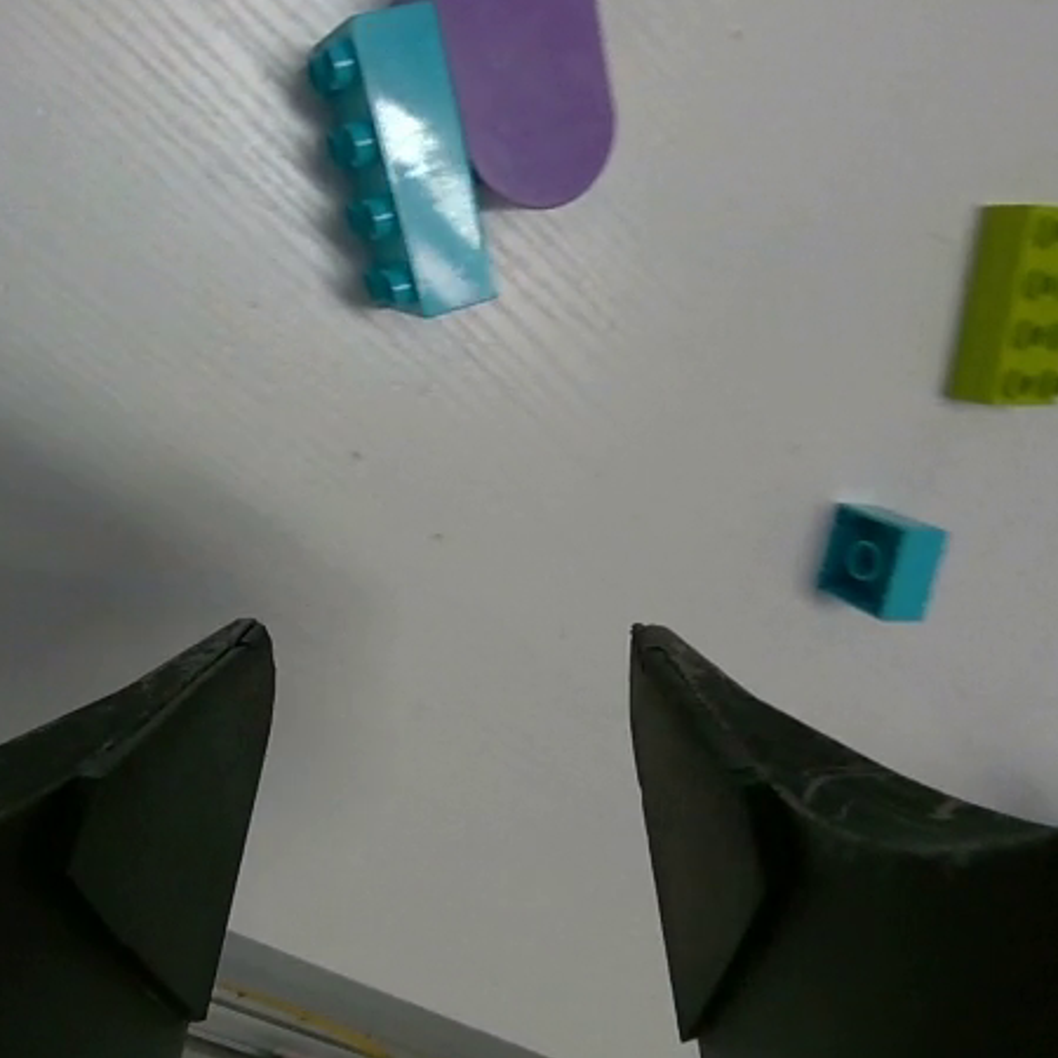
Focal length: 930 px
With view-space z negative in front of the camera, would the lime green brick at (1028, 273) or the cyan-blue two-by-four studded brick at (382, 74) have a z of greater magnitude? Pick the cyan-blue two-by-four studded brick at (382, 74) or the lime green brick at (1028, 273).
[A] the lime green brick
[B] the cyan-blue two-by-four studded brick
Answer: [A]
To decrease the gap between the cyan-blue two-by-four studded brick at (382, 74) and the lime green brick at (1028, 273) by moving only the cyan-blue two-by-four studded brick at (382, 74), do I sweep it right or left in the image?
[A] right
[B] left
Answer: [A]
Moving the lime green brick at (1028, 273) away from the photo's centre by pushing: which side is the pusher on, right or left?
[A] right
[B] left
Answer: [B]
